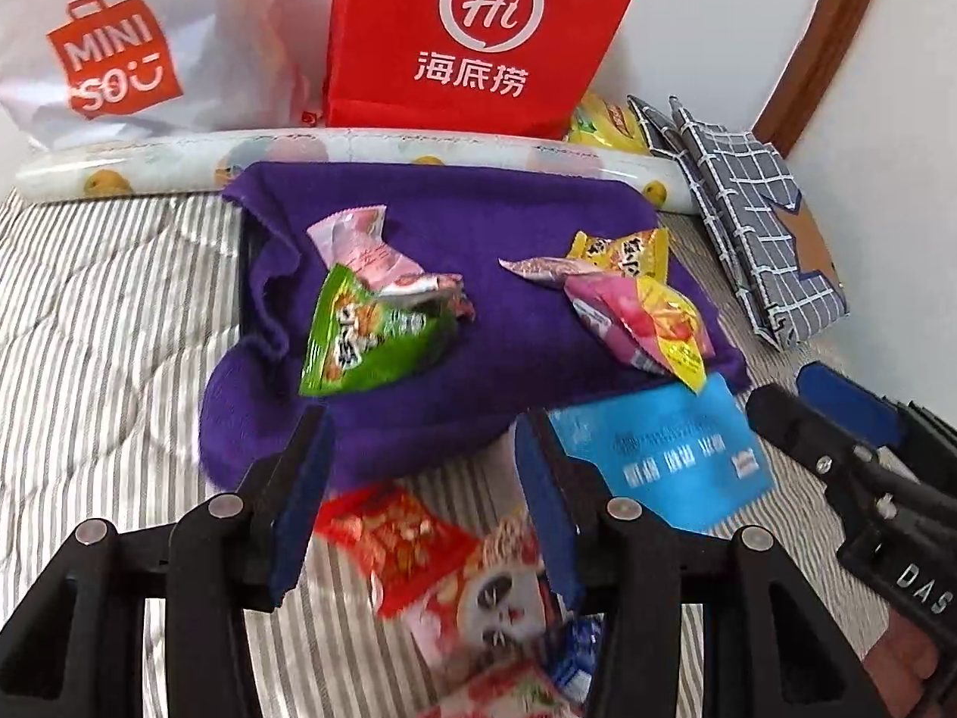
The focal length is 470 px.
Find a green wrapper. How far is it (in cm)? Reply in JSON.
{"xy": [367, 343], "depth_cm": 22.9}
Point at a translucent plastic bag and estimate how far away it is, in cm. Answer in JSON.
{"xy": [119, 4], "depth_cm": 20.3}
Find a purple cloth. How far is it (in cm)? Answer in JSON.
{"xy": [527, 353], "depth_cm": 29.4}
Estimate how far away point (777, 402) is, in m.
0.12
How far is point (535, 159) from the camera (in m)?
0.37
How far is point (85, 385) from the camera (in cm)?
21.2
